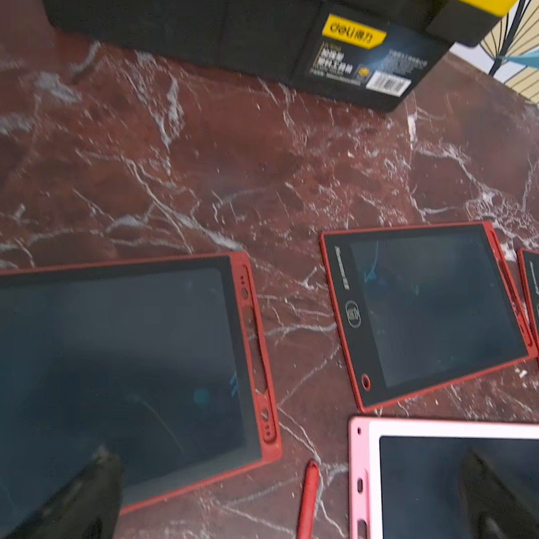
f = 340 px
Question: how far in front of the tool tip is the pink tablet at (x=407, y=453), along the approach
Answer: Approximately 11.6 cm.

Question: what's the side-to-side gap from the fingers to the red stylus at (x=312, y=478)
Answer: From here, 1.6 cm right.

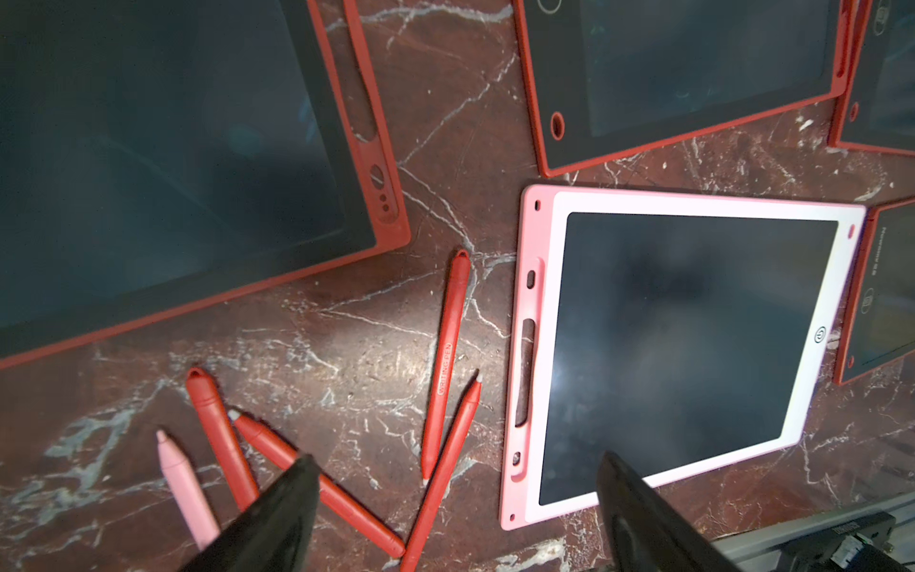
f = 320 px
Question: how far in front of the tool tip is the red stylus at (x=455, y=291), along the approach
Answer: Approximately 7.1 cm.

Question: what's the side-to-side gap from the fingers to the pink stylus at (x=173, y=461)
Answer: From here, 11.6 cm left.

